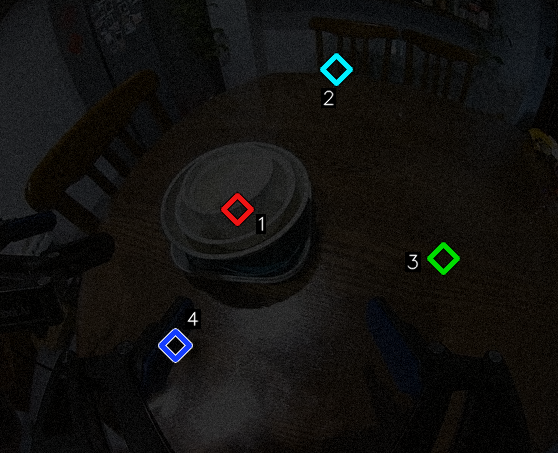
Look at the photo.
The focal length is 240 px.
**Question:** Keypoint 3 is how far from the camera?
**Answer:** 21.2 centimeters

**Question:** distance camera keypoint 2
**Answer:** 100.7 centimeters

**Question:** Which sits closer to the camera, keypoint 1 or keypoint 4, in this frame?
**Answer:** keypoint 4

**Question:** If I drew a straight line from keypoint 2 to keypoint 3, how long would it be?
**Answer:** 117.4 centimeters

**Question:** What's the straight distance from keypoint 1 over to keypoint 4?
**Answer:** 10.5 centimeters

